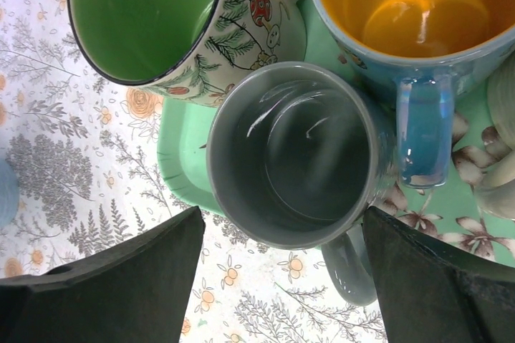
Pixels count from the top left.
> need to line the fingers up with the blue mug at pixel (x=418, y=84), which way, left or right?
right
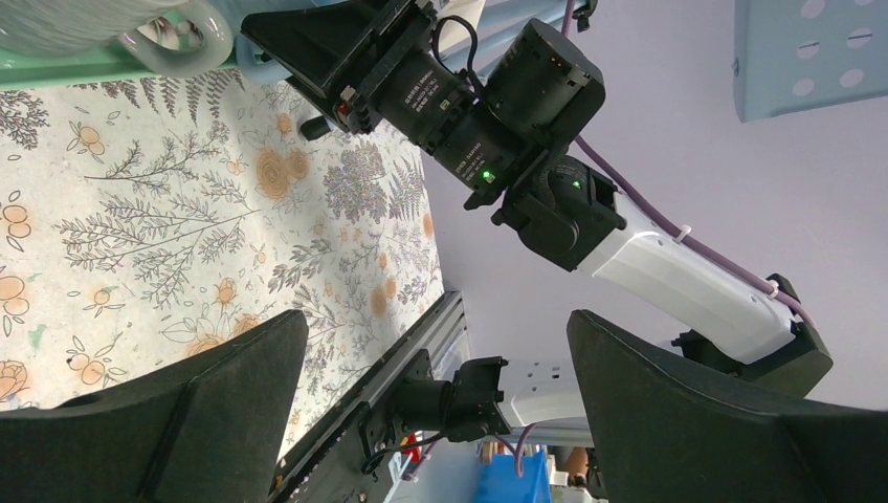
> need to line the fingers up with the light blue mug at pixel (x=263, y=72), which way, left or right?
left
